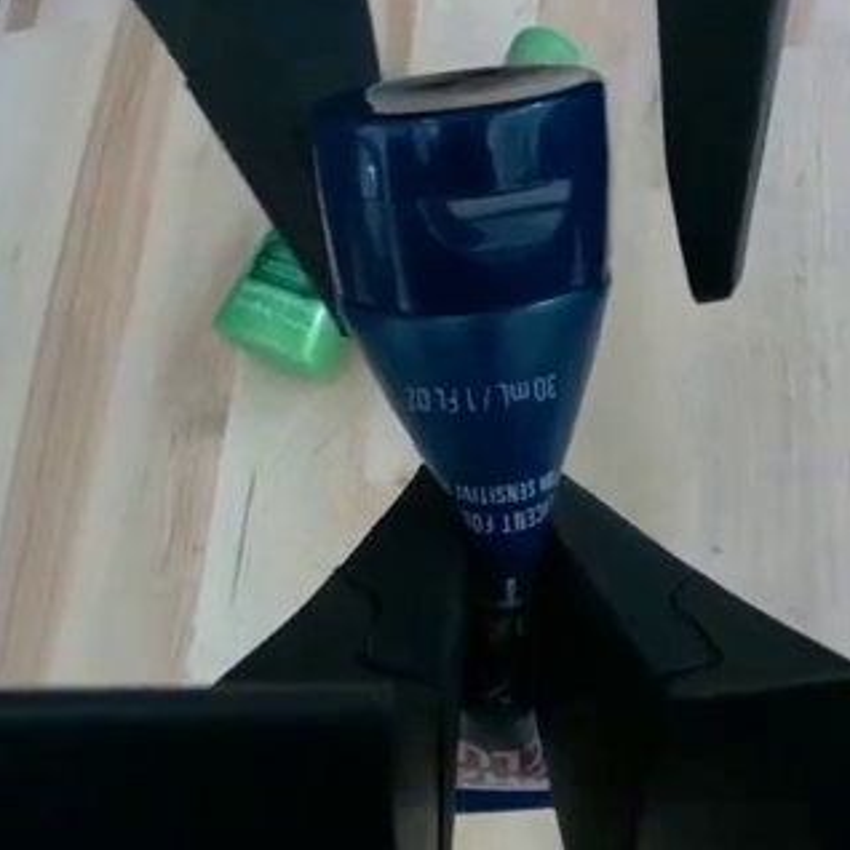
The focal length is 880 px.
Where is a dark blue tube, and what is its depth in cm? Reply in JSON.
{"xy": [463, 153], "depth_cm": 7.0}
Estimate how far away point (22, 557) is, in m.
0.271
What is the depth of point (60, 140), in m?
0.330
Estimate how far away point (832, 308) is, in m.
0.236
